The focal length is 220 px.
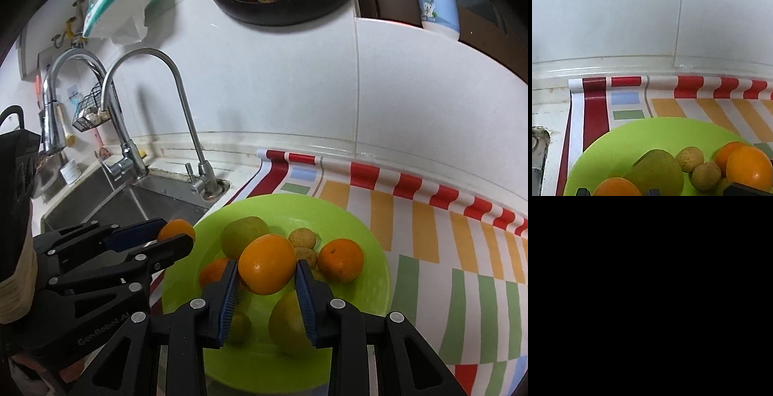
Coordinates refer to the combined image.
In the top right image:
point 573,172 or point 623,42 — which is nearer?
point 573,172

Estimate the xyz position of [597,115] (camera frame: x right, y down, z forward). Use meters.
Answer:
(-0.074, 0.024, 0.292)

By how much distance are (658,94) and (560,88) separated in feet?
0.48

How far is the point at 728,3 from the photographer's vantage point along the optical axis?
12.15 inches

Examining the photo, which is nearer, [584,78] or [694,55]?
[584,78]

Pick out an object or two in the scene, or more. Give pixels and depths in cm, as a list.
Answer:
- lime green plate (658,125): 26.0 cm
- green pear (658,172): 16.1 cm

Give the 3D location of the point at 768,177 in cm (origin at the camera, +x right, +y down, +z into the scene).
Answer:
(8.4, 5.0, 13.5)

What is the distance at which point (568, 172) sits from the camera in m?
0.21

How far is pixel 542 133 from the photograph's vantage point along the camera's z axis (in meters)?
0.26

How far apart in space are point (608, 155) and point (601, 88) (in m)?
0.12

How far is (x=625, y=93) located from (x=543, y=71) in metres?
0.12

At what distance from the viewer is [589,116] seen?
289 mm

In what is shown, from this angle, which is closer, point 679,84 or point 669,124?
point 669,124

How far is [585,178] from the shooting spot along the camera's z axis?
7.06 inches

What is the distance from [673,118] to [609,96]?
0.10 m

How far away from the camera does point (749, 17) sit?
0.33 metres

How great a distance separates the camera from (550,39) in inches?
11.00

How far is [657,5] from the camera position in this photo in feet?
0.96
